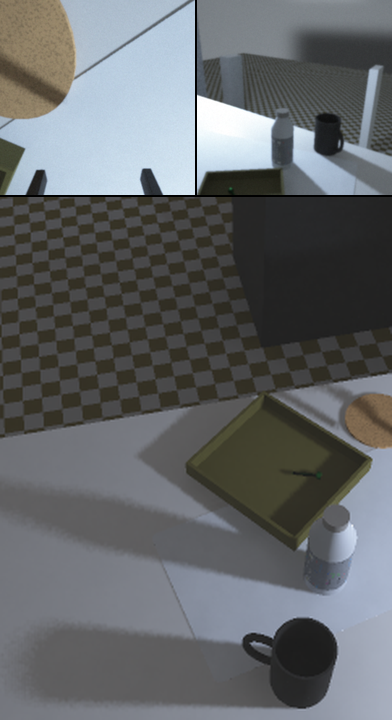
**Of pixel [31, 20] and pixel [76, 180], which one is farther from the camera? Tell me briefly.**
Pixel [76, 180] is farther.

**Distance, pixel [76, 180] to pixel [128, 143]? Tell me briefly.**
8.0 centimetres

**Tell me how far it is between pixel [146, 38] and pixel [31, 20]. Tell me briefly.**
Straight line: 5.9 centimetres.

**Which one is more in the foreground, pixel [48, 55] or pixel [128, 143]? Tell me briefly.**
It's pixel [48, 55].

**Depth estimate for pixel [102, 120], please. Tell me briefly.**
Close to 13.6 centimetres.

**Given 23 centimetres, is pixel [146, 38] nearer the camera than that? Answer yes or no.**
yes

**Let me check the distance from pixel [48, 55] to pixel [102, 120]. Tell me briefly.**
Best guess: 5.8 centimetres.

